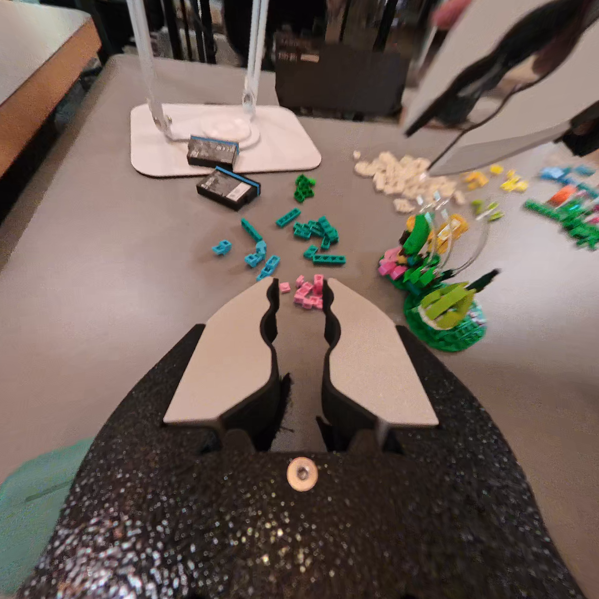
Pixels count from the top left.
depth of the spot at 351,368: 7.7 centimeters
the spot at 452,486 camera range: 4.8 centimeters
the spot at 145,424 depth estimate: 6.1 centimeters
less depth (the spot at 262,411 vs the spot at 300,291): the spot at 262,411
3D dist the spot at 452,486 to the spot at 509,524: 1.1 centimeters
